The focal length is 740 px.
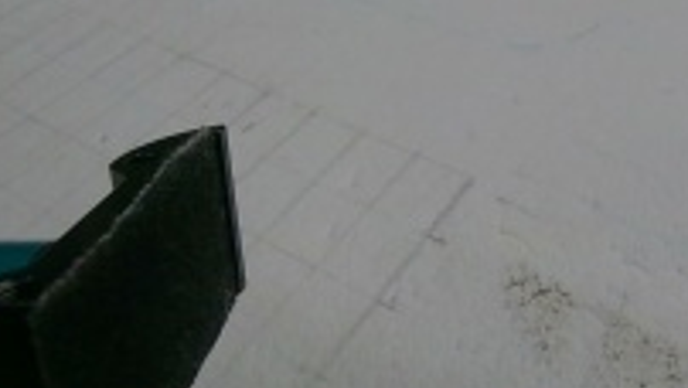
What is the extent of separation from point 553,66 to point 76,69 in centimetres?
16.4

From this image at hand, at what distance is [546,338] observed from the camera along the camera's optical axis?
0.580 feet

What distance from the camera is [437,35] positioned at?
10.30 inches

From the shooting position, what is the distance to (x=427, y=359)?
7.04 inches

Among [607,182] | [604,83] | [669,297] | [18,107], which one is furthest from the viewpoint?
[18,107]

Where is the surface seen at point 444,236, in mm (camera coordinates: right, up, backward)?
(28, -12, -202)

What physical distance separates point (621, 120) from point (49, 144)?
0.18 meters

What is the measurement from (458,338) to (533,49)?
0.12 metres

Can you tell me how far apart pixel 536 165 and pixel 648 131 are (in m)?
0.04

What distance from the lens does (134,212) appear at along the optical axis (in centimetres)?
7.9

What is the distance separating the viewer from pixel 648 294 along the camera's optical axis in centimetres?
18.1

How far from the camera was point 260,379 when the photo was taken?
0.597 ft

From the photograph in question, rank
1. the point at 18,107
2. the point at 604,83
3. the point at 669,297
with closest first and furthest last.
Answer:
the point at 669,297, the point at 604,83, the point at 18,107

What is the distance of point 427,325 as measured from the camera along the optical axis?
185 mm

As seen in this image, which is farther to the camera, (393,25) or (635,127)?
(393,25)

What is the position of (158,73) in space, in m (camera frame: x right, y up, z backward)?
(-0.062, 0.042, -0.266)

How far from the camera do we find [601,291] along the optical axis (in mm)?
183

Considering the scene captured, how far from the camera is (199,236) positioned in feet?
0.30

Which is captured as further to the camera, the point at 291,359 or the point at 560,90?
the point at 560,90

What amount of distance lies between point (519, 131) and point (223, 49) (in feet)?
0.36

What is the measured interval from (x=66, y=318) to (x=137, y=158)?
0.091 feet

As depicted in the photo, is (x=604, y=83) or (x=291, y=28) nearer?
(x=604, y=83)

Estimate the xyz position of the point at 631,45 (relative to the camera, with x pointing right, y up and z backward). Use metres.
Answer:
(0.101, 0.052, -0.245)
